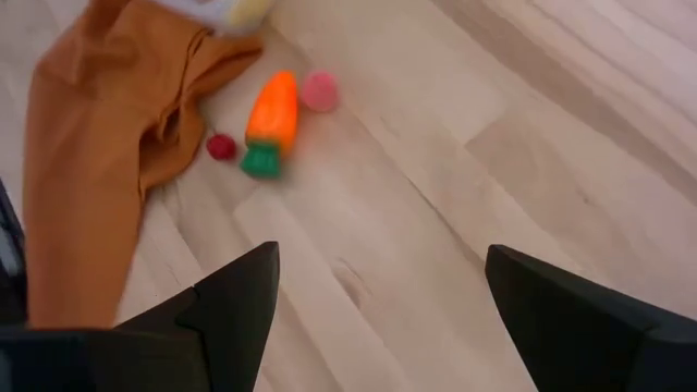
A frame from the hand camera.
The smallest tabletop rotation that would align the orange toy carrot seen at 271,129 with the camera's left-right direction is 76 deg.
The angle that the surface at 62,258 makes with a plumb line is 68 deg.
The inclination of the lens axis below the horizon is 73 deg.
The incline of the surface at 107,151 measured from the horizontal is 9 deg.
